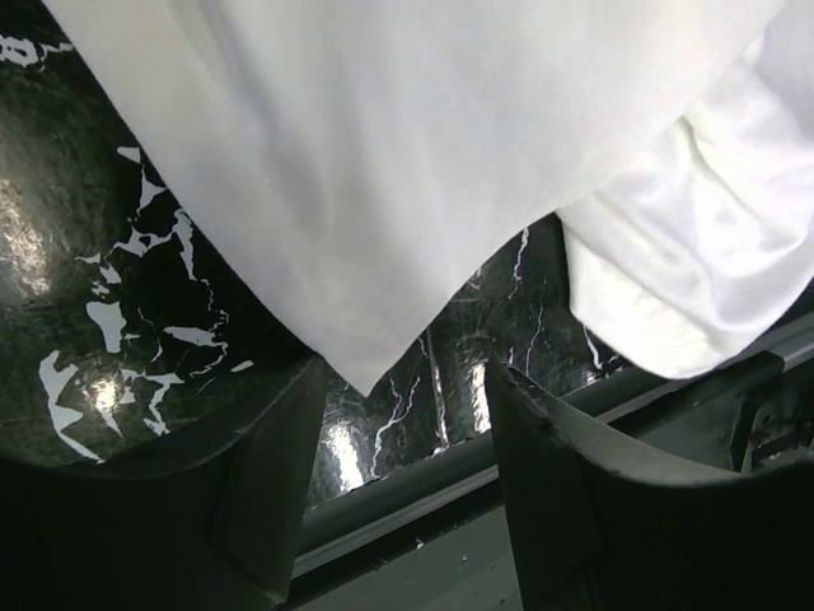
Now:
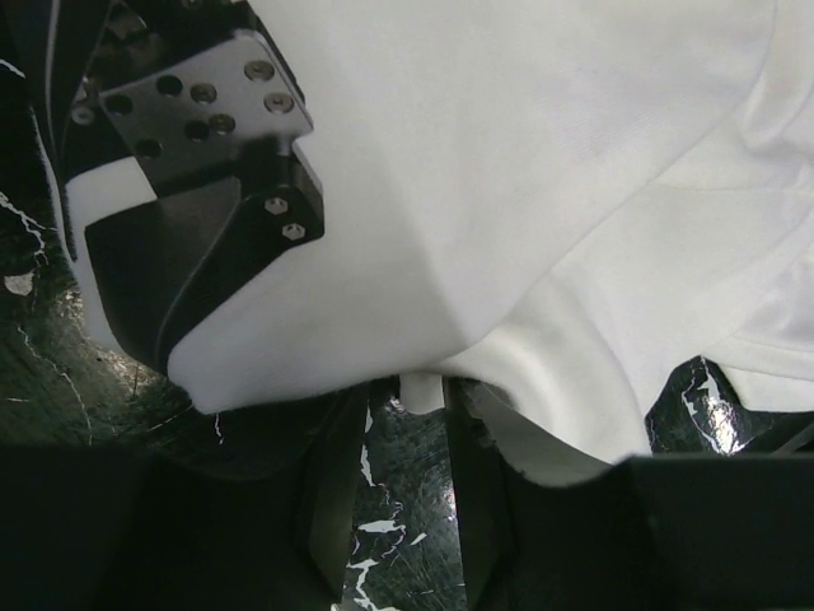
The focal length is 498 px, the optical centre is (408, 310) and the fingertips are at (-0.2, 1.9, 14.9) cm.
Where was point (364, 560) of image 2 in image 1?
[165, 374]
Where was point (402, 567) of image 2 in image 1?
[215, 395]
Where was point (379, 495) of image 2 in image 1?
[200, 296]
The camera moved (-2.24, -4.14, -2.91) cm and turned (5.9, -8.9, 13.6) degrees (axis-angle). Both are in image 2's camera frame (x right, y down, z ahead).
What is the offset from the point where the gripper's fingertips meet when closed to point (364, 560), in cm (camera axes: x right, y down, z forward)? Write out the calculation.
In image 1: (165, 374)
Lens distortion: small
Corrected for the turn = (165, 374) rotated by (-5.9, 8.9, -13.6) degrees = (276, 466)
Disparity in y = 466 − 560 = -94 px
Pixels from centre = 466 − 310 = 156 px
Depth = (focal length × move down − pixels from centre × move ahead) ÷ disparity = (498 × (-4.14) − 156 × (-2.91)) ÷ (-94) = (-2061.72 − (-453.96)) ÷ (-94) = -1607.76 ÷ (-94) = 17.1 cm
Right of the camera = (x − centre x) × depth ÷ focal length = (364 − 408) × 17.1 ÷ 498 = -1.5 cm
Down from the camera = (y − centre y) × depth ÷ focal length = (560 − 310) × 17.1 ÷ 498 = 8.6 cm
Offset = (right, down, depth) − fingertips = (-1.5, 8.6, 17.1) − (-0.2, 1.9, 14.9) = (-1.3, 6.7, 2.2) cm
Would the fingertips close on that exact spot? no
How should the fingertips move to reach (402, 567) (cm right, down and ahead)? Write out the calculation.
In image 1: (215, 395)
Lens distortion: small
Corrected for the turn = (215, 395) rotated by (-5.9, 8.9, -13.6) degrees = (326, 477)
Disparity in y = 477 − 567 = -90 px
Pixels from centre = 477 − 310 = 167 px
Depth = (focal length × move down − pixels from centre × move ahead) ÷ disparity = (498 × (-4.14) − 167 × (-2.91)) ÷ (-90) = (-2061.72 − (-485.97)) ÷ (-90) = -1575.75 ÷ (-90) = 17.5 cm
Right of the camera = (x − centre x) × depth ÷ focal length = (402 − 408) × 17.5 ÷ 498 = -0.2 cm
Down from the camera = (y − centre y) × depth ÷ focal length = (567 − 310) × 17.5 ÷ 498 = 9.0 cm
Offset = (right, down, depth) − fingertips = (-0.2, 9.0, 17.5) − (-0.2, 1.9, 14.9) = (0.0, 7.1, 2.6) cm
Would the fingertips close on that exact spot? no
